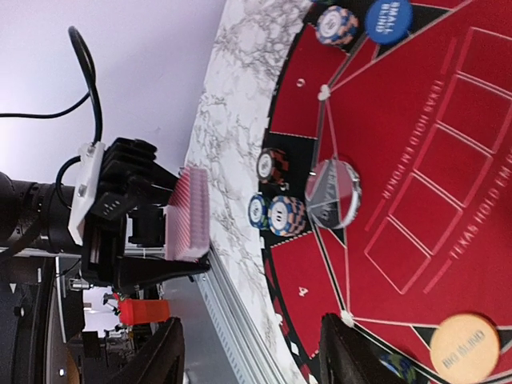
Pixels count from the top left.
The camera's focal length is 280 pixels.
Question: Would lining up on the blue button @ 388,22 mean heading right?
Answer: yes

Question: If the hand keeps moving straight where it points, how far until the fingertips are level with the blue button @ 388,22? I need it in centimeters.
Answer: 15.4cm

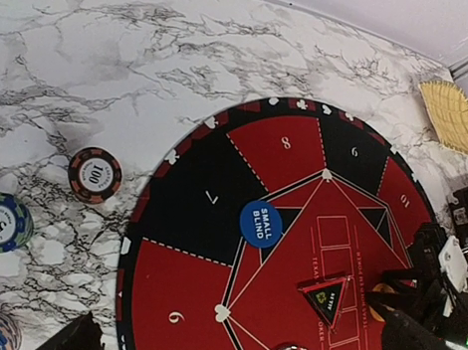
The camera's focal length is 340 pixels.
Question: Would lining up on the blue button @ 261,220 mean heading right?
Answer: yes

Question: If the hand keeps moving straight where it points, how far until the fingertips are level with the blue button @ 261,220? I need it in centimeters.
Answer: 21.7cm

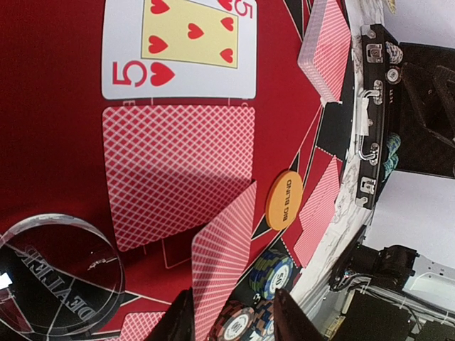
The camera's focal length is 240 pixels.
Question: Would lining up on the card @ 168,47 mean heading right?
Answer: no

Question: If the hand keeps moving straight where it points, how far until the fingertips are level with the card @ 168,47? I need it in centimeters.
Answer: 4.4cm

